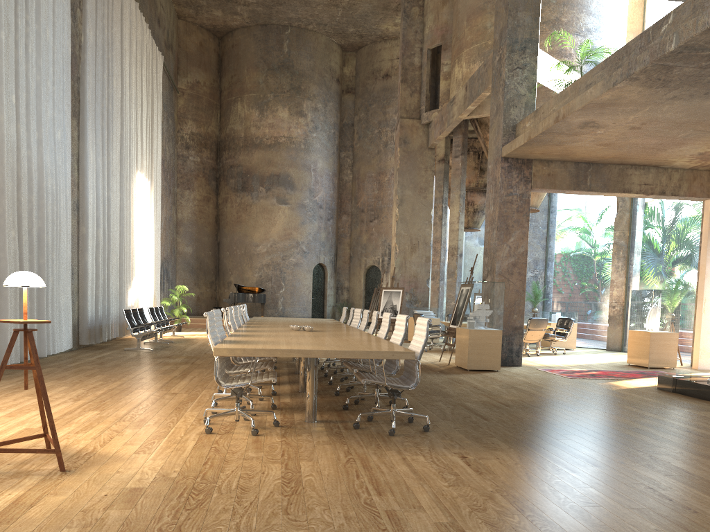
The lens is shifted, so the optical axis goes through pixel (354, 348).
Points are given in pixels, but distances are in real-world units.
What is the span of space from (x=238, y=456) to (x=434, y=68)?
1773 cm

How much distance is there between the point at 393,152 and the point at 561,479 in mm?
22158

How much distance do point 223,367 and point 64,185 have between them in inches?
288

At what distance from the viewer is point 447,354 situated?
45.3 ft

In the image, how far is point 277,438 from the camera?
5026 millimetres

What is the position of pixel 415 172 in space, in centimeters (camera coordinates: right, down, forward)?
(179, -519, 1793)

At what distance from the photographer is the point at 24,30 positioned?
355 inches

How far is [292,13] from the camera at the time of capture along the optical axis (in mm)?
22323

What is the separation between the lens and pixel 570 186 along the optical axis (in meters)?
11.4

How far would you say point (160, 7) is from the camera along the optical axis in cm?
1972

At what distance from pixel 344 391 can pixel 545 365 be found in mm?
5714

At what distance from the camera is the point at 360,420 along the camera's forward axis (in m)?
5.51

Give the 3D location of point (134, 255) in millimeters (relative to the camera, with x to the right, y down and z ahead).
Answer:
(-5828, -2466, 16131)

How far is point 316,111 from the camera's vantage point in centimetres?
2411

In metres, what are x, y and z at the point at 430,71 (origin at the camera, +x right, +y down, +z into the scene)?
(2.20, -8.11, 17.84)

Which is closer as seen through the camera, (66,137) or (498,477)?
(498,477)

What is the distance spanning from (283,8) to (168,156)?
681cm

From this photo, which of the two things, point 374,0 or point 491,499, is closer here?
point 491,499

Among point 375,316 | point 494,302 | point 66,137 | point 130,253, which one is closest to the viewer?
point 375,316

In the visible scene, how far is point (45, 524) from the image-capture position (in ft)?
9.97

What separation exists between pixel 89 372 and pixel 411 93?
43.1 ft

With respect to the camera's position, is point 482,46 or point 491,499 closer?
point 491,499

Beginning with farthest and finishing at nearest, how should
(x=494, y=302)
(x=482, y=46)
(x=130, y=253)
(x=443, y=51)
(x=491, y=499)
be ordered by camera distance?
(x=494, y=302)
(x=443, y=51)
(x=130, y=253)
(x=482, y=46)
(x=491, y=499)
